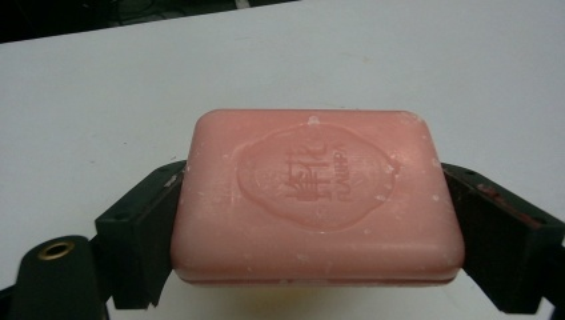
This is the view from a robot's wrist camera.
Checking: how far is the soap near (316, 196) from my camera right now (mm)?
76 mm.
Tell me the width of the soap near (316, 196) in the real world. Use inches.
1.9 in.
